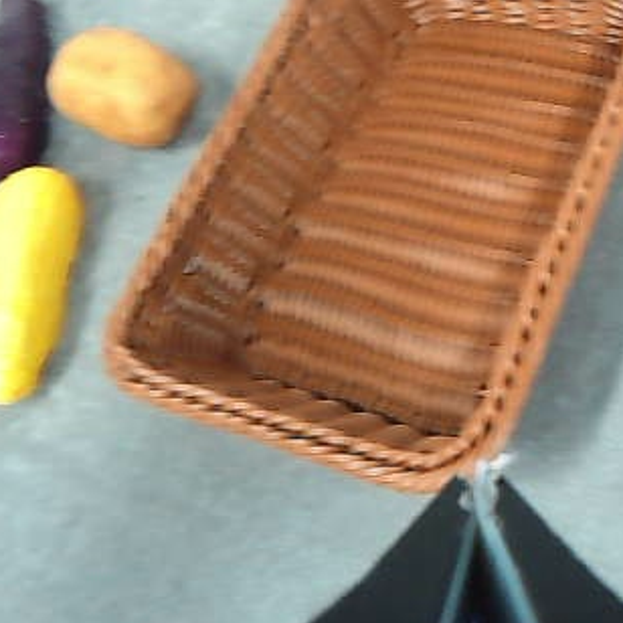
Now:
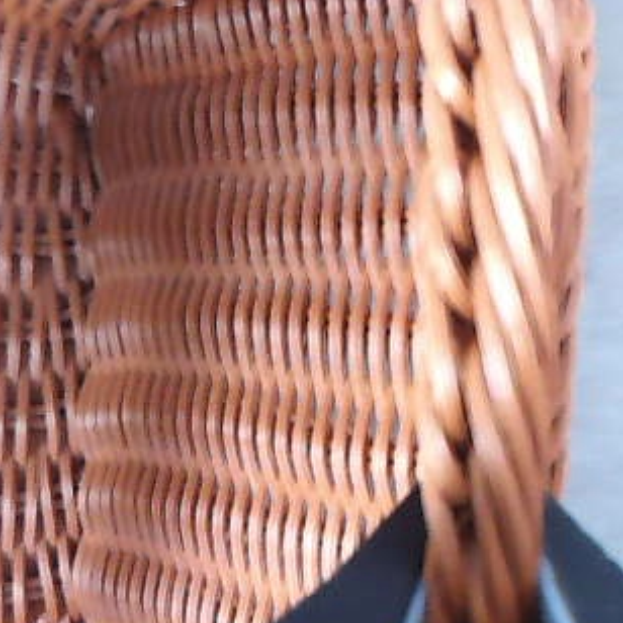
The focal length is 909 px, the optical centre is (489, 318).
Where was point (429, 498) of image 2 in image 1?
moved
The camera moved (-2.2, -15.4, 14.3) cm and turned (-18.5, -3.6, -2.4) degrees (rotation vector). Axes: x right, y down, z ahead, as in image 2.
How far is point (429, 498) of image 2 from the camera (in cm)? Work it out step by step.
Same point in image 1: it moved, so can't triangulate
Estimated depth ≈ 9.8 cm
